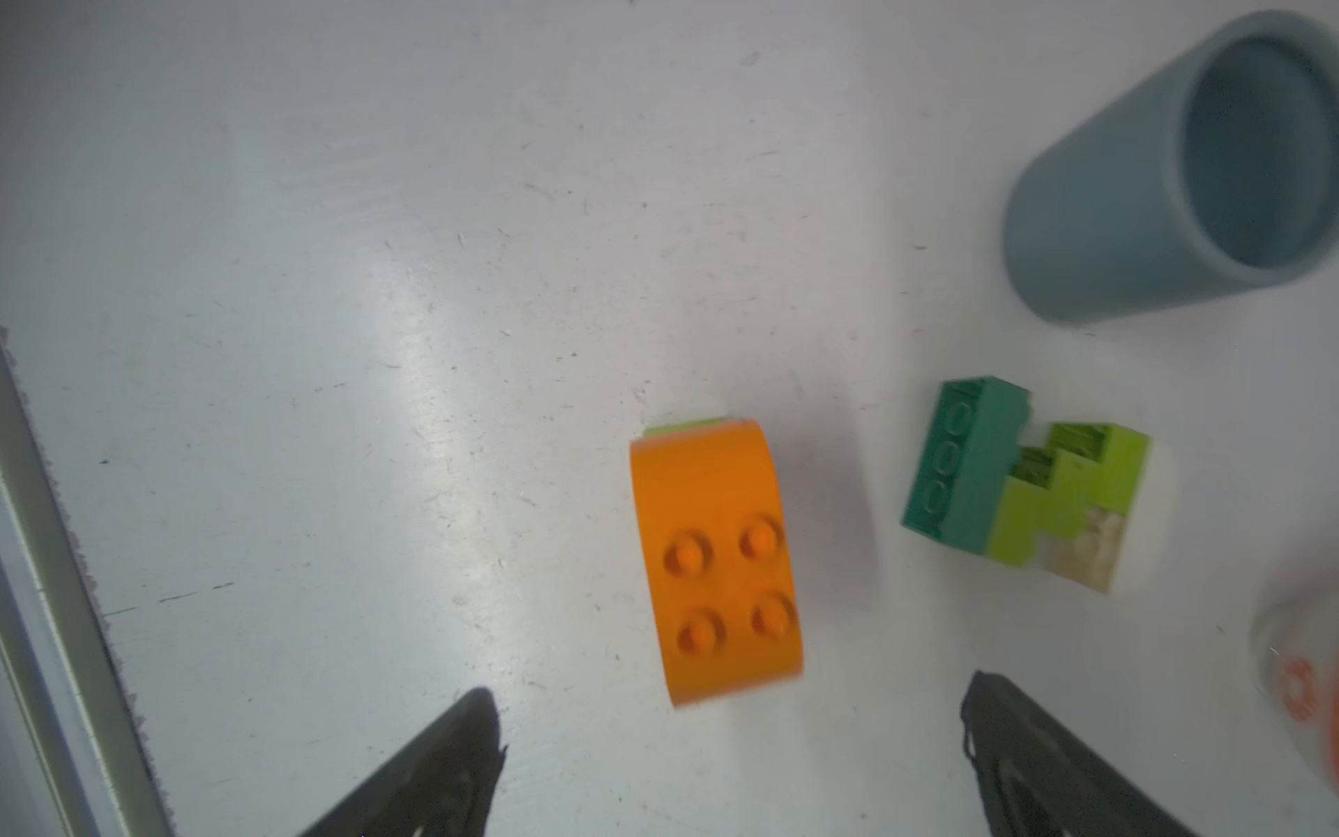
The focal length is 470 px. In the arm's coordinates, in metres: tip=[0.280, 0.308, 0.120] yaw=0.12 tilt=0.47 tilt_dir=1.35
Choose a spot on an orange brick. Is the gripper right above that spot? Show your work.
Orange brick: pixel (717, 559)
Spot straight below the gripper: (714, 681)
Offset right in the image ~ 0.000 m
Offset up in the image ~ 0.025 m
Image right, in the arm's axes = (cos(yaw), sin(yaw)) = (cos(0.12), sin(0.12)) = (0.993, 0.120)
Image up, in the arm's axes = (-sin(yaw), cos(yaw)) = (-0.120, 0.993)
Move = offset right * image right + offset up * image up = 0.000 * (0.993, 0.120) + 0.025 * (-0.120, 0.993) = (-0.003, 0.025) m
Goal = tip + move = (0.280, 0.308) + (-0.003, 0.025) = (0.277, 0.333) m
Distance to move = sqrt((-0.003)**2 + 0.025**2) = 0.025 m
Lined up (within 0.02 m)? 0.025 >= 0.02, so no
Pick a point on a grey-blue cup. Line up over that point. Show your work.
Grey-blue cup: pixel (1173, 168)
Spot straight below the gripper: (714, 681)
Offset right in the image ~ 0.131 m
Offset up in the image ~ 0.122 m
Image right, in the arm's axes = (cos(yaw), sin(yaw)) = (cos(0.12), sin(0.12)) = (0.993, 0.120)
Image up, in the arm's axes = (-sin(yaw), cos(yaw)) = (-0.120, 0.993)
Move = offset right * image right + offset up * image up = 0.131 * (0.993, 0.120) + 0.122 * (-0.120, 0.993) = (0.115, 0.137) m
Goal = tip + move = (0.280, 0.308) + (0.115, 0.137) = (0.395, 0.445) m
Distance to move = sqrt(0.115**2 + 0.137**2) = 0.179 m
Already lined up (within 0.02 m)? 0.179 >= 0.02, so no
